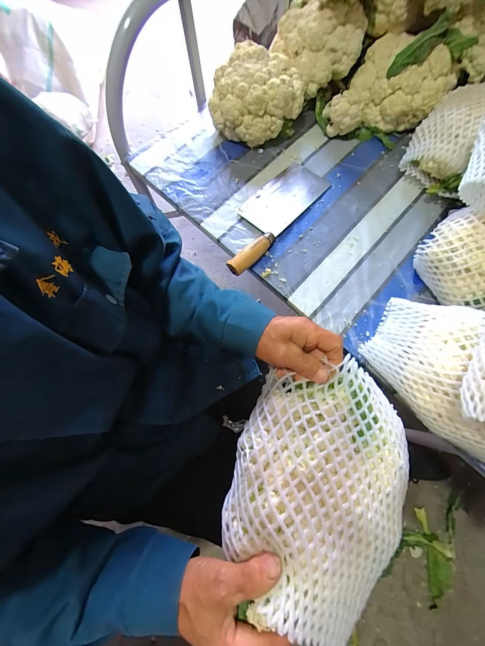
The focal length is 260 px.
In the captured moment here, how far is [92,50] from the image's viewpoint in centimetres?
96.1

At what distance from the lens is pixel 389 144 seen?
53.0 centimetres

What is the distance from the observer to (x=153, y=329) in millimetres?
326

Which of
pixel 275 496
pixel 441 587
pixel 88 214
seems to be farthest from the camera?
pixel 441 587

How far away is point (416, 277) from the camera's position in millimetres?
448

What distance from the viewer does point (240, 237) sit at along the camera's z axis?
492 mm

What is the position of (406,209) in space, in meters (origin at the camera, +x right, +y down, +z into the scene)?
(0.319, -0.223, 0.489)

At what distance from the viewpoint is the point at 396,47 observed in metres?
0.474

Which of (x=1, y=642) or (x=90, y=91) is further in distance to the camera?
(x=90, y=91)

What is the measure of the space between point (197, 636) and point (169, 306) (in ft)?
1.038

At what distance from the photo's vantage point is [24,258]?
6.93 inches

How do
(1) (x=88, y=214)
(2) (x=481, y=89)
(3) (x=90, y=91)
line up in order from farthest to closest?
(3) (x=90, y=91) → (2) (x=481, y=89) → (1) (x=88, y=214)

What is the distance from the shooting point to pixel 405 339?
368 millimetres

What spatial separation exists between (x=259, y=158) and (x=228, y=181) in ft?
0.299

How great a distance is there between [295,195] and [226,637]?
0.601 meters

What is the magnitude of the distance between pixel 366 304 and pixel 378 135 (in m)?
0.389

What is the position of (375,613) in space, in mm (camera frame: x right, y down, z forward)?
(328, 709, 661)

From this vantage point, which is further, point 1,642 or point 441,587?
point 441,587

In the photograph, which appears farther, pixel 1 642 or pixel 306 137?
pixel 306 137

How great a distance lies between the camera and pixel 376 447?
11.26 inches

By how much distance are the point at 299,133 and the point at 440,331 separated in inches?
19.52

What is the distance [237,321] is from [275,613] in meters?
0.267

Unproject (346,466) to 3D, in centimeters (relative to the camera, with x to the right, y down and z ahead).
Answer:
(10.7, 14.4, 26.9)
